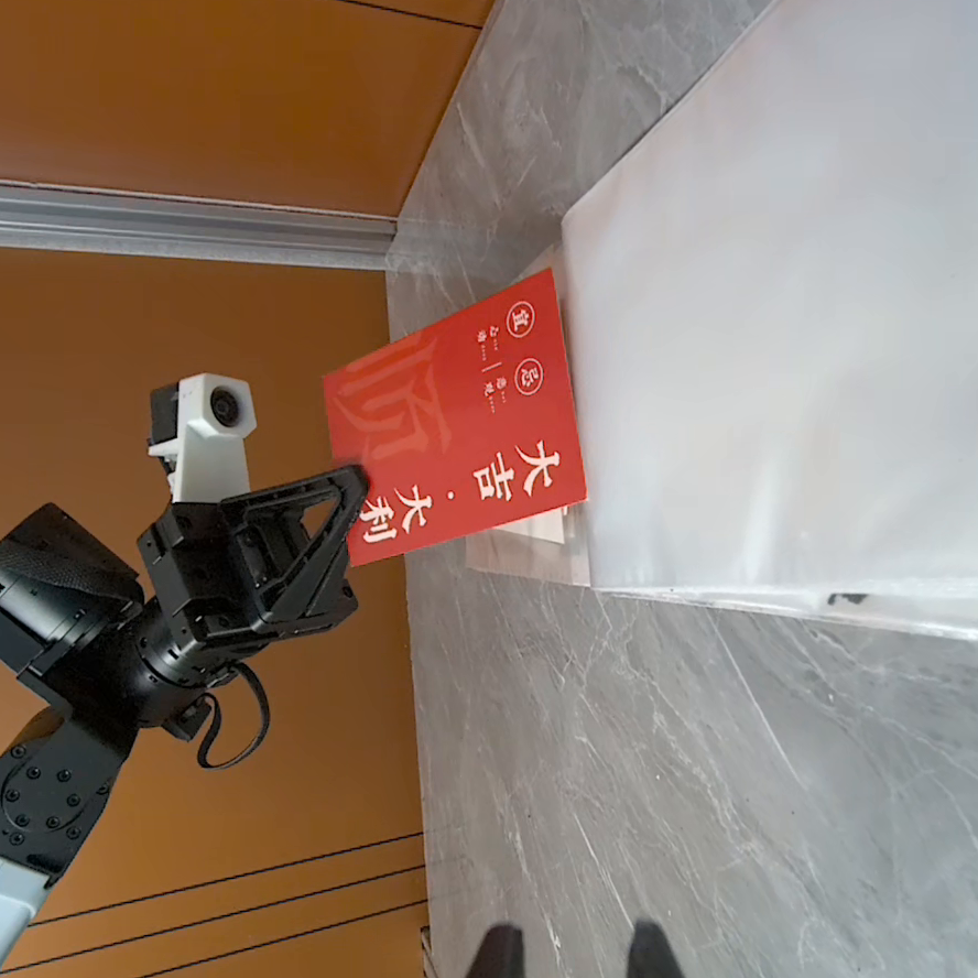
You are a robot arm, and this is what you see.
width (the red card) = 4in
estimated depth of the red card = 13in
